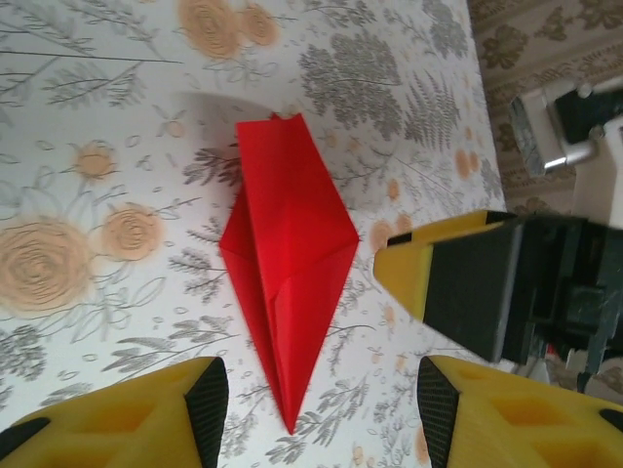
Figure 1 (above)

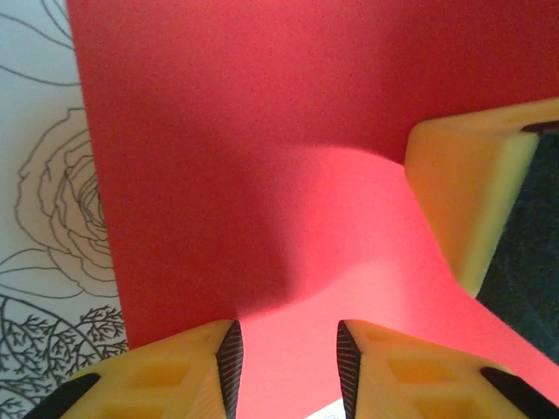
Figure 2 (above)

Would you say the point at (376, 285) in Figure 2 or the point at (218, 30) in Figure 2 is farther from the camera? the point at (376, 285) in Figure 2
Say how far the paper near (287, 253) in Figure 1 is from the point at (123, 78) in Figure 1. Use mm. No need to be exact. 132 millimetres
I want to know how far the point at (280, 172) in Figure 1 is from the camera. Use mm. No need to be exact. 238 millimetres
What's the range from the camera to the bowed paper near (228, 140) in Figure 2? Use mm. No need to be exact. 75 millimetres
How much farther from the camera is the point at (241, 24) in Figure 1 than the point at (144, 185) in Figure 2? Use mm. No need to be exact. 188 millimetres
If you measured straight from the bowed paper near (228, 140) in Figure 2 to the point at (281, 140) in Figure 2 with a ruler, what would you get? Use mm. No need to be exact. 13 millimetres
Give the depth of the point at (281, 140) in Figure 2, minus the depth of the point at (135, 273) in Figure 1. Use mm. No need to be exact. -114 millimetres
